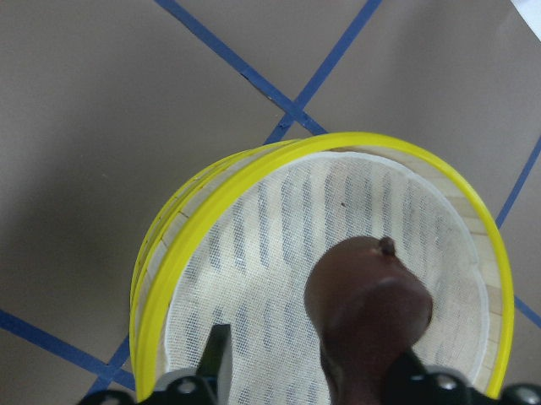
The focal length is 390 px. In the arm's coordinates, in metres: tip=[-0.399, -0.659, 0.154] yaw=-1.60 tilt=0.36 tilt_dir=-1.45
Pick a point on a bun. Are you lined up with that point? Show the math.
Bun: pixel (368, 304)
Spot straight below the gripper: (303, 343)
Gap right in the picture ~ 0.006 m
Gap up in the picture ~ 0.027 m
Picture right, in the arm's axes = (cos(yaw), sin(yaw)) = (cos(-1.60), sin(-1.60)) = (-0.029, -1.000)
Picture up, in the arm's axes = (-sin(yaw), cos(yaw)) = (1.000, -0.029)
Move = gap right * picture right + gap up * picture up = 0.006 * (-0.029, -1.000) + 0.027 * (1.000, -0.029) = (0.027, -0.007) m
Goal = tip + move = (-0.399, -0.659) + (0.027, -0.007) = (-0.372, -0.666) m
Length of the move = sqrt(0.027**2 + (-0.007)**2) = 0.028 m
Lined up (within 0.02 m)? 0.028 >= 0.02, so no
